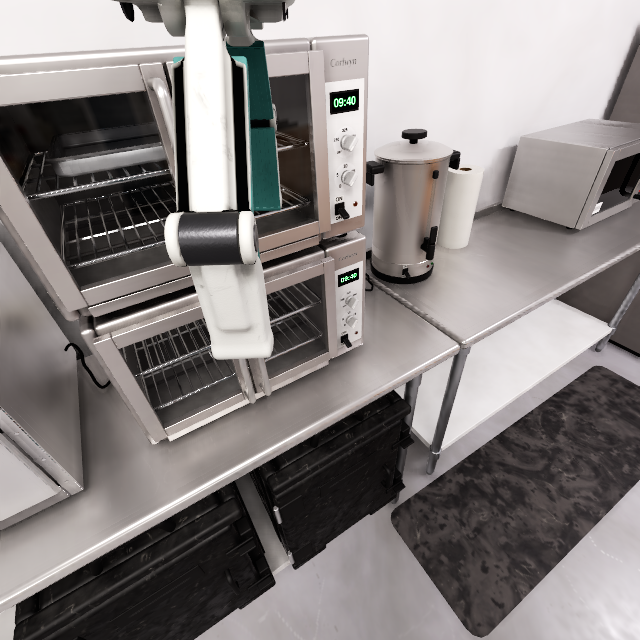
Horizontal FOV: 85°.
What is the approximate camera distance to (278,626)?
119.0cm

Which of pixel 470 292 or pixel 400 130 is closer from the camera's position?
pixel 470 292

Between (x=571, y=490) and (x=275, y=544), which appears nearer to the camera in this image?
(x=275, y=544)

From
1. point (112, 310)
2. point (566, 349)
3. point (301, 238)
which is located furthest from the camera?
point (566, 349)

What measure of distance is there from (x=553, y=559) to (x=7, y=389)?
1.74m

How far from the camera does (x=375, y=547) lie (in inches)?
53.53

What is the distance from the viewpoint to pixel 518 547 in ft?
4.34

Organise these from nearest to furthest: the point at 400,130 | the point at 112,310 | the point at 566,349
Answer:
the point at 112,310 → the point at 400,130 → the point at 566,349

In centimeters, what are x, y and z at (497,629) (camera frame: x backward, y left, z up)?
(-115.1, -59.3, -103.5)

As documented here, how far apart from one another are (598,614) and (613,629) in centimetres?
4.6

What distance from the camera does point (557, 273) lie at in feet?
3.84

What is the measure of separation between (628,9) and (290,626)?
2800 mm

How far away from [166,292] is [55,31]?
0.59m

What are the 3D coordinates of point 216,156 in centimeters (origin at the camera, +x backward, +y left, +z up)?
(-10.5, 3.2, 5.0)

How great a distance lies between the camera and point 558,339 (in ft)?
6.33

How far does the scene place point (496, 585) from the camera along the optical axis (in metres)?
1.24

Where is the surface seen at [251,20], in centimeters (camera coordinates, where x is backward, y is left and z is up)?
(-12.2, 2.4, 10.6)

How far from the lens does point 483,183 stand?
61.58 inches

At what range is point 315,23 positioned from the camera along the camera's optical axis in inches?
34.99

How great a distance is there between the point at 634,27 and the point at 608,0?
12.34 inches

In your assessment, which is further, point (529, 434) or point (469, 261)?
point (529, 434)

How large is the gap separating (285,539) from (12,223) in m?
1.02

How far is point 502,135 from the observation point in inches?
57.82
